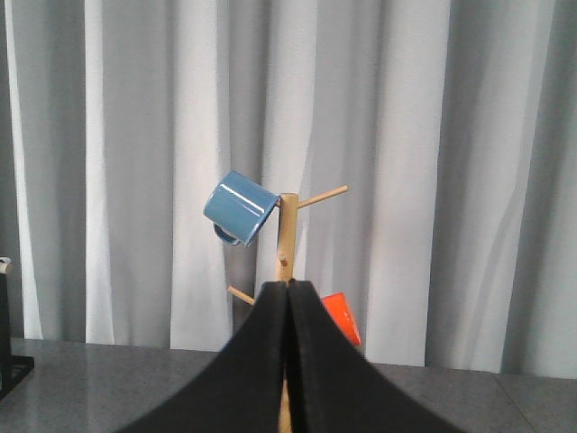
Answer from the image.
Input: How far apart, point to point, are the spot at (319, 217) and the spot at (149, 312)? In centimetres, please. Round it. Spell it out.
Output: Thirty-two centimetres.
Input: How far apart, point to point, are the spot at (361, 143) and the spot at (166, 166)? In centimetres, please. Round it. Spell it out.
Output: Thirty-one centimetres.
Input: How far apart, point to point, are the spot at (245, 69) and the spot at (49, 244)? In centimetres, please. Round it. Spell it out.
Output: Forty-one centimetres.
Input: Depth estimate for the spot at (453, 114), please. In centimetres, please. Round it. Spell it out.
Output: Sixty-five centimetres.
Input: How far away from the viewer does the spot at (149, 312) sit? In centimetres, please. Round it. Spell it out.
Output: Seventy-four centimetres.
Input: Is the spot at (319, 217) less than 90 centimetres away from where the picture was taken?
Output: Yes.
